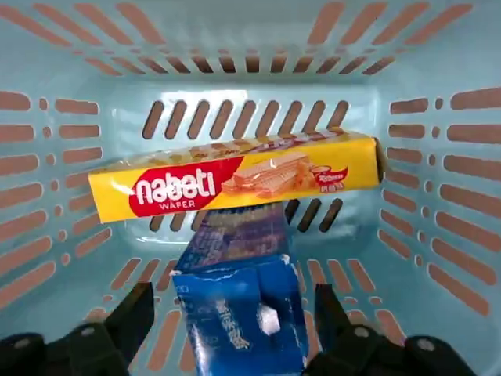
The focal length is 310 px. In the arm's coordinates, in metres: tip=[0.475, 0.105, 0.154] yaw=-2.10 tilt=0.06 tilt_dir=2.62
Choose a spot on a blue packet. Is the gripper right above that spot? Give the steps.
Blue packet: pixel (243, 321)
Going straight down, the gripper lands at: (235, 290)
Offset right in the image ≈ 0.004 m
Offset up in the image ≈ -0.003 m
Image right, in the arm's axes = (cos(yaw), sin(yaw)) = (cos(-2.10), sin(-2.10)) = (-0.505, -0.863)
Image up, in the arm's axes = (-sin(yaw), cos(yaw)) = (0.863, -0.505)
Move = offset right * image right + offset up * image up = 0.004 * (-0.505, -0.863) + (-0.003) * (0.863, -0.505) = (-0.005, -0.002) m
Target = tip + move = (0.475, 0.105) + (-0.005, -0.002) = (0.470, 0.103) m
Length of the move = sqrt((-0.005)^2 + (-0.002)^2) = 0.005 m
Lined up (within 0.02 m)? 0.005 < 0.02, so yes
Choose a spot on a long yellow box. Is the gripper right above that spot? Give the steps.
Long yellow box: pixel (235, 179)
Going straight down, the gripper lands at: (235, 290)
Offset right in the image ≈ -0.004 m
Offset up in the image ≈ 0.049 m
Image right, in the arm's axes = (cos(yaw), sin(yaw)) = (cos(-2.10), sin(-2.10)) = (-0.505, -0.863)
Image up, in the arm's axes = (-sin(yaw), cos(yaw)) = (0.863, -0.505)
Move = offset right * image right + offset up * image up = -0.004 * (-0.505, -0.863) + 0.049 * (0.863, -0.505) = (0.044, -0.021) m
Target = tip + move = (0.475, 0.105) + (0.044, -0.021) = (0.519, 0.084) m
Length of the move = sqrt(0.044^2 + (-0.021)^2) = 0.049 m
Lined up (within 0.02 m)? 0.049 >= 0.02, so no
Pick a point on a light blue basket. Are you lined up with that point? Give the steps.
Light blue basket: pixel (438, 117)
Going straight down, the gripper lands at: (235, 290)
Offset right in the image ≈ 0.134 m
Offset up in the image ≈ 0.089 m
Image right, in the arm's axes = (cos(yaw), sin(yaw)) = (cos(-2.10), sin(-2.10)) = (-0.505, -0.863)
Image up, in the arm's axes = (-sin(yaw), cos(yaw)) = (0.863, -0.505)
Move = offset right * image right + offset up * image up = 0.134 * (-0.505, -0.863) + 0.089 * (0.863, -0.505) = (0.009, -0.161) m
Target = tip + move = (0.475, 0.105) + (0.009, -0.161) = (0.484, -0.056) m
Length of the move = sqrt(0.009^2 + (-0.161)^2) = 0.161 m
Lined up (within 0.02 m)? 0.161 >= 0.02, so no
